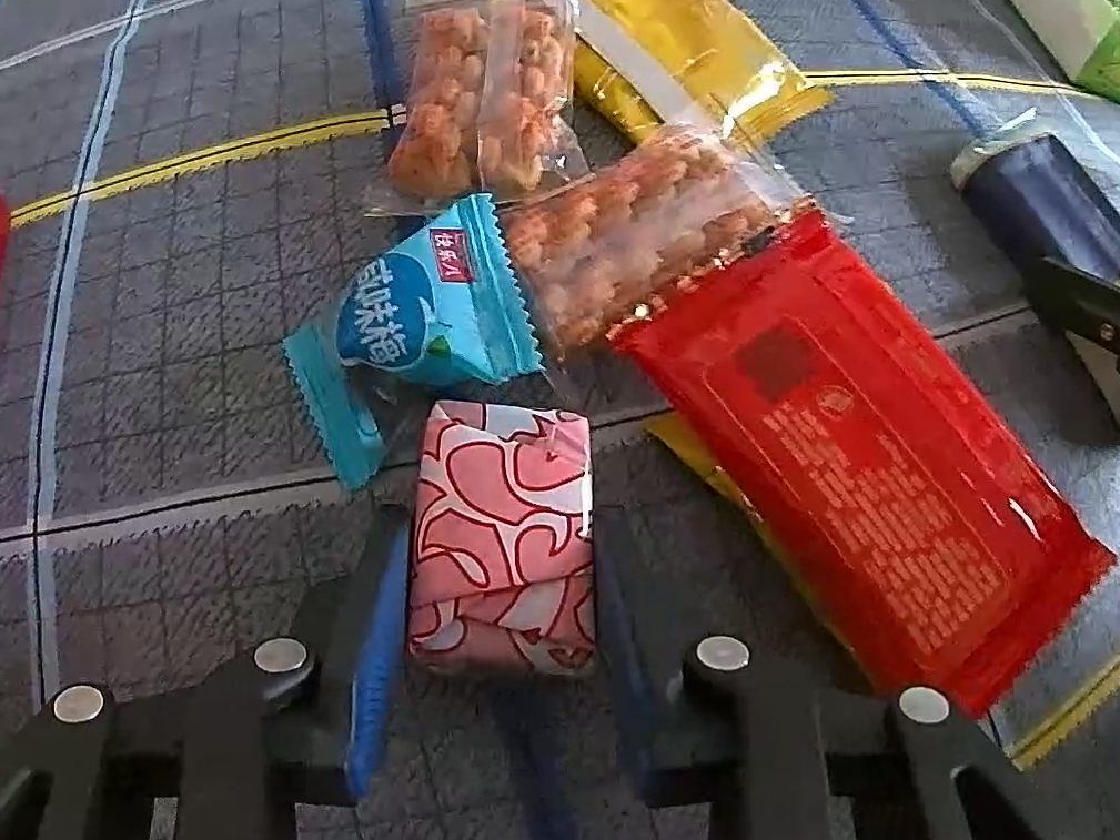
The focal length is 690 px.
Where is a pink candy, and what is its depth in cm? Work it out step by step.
Pixel: (503, 540)
Edges: (413, 534), (592, 543)
Size in the image = √((592 - 413)² + (543 - 534)²) = 179 px
Real size ≈ 2.9 cm
Depth = focal length · real size / size in the image = 690 · 2.9 / 179 = 11.2 cm
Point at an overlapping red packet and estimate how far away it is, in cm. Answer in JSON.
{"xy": [849, 474], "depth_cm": 11.2}
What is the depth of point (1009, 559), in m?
0.098
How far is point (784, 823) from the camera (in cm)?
4.9
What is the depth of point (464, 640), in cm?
10.2
